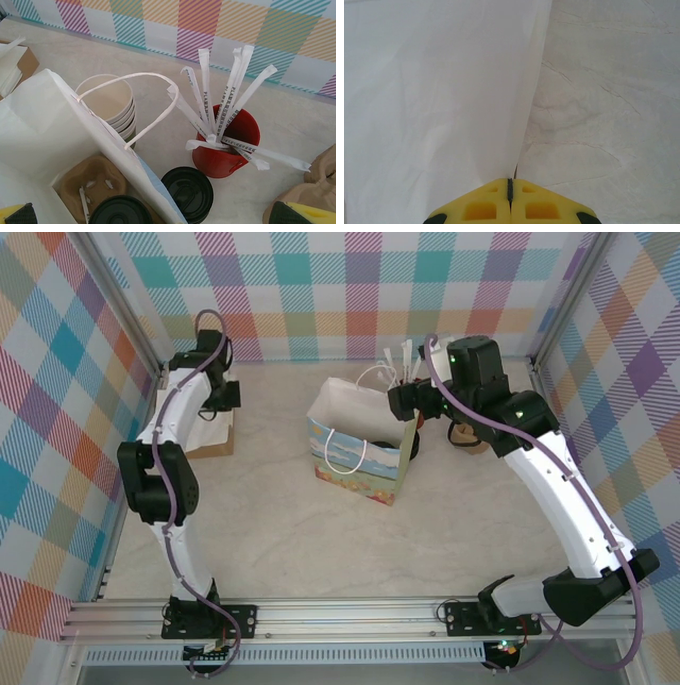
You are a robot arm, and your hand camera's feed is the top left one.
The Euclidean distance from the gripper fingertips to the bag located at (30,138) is 25.5 cm.
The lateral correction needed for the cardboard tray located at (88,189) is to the left.
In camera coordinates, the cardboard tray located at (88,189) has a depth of 45.6 cm.
